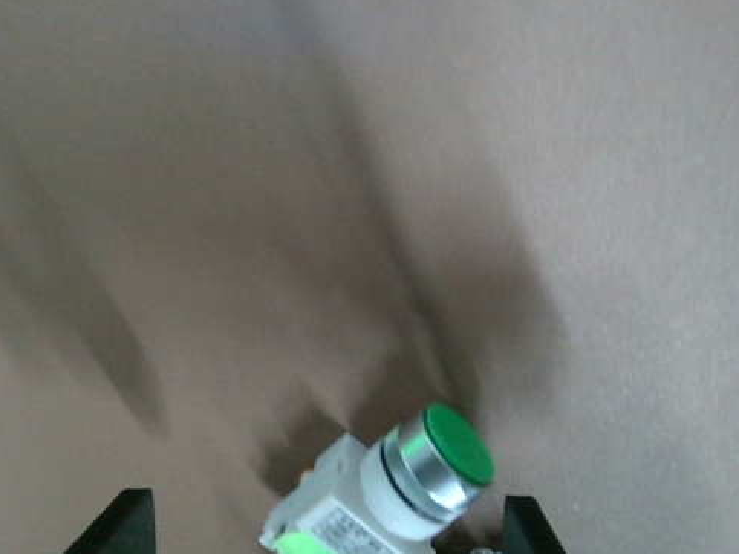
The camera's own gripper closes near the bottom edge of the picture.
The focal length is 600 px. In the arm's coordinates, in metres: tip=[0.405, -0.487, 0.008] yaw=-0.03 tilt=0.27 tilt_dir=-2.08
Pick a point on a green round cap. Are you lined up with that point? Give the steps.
Green round cap: at (462, 449)
Spot straight below the gripper: (330, 530)
Offset right in the image ≈ 0.035 m
Offset up in the image ≈ 0.029 m
Image right, in the arm's axes = (cos(yaw), sin(yaw)) = (cos(-0.03), sin(-0.03)) = (1.000, -0.030)
Image up, in the arm's axes = (-sin(yaw), cos(yaw)) = (0.030, 1.000)
Move = offset right × image right + offset up × image up = 0.035 × (1.000, -0.030) + 0.029 × (0.030, 1.000) = (0.036, 0.028) m
Target = tip + move = (0.405, -0.487) + (0.036, 0.028) = (0.441, -0.459) m
Length of the move = √(0.036² + 0.028²) = 0.046 m
Lined up (within 0.02 m)? 0.046 ≥ 0.02, so no
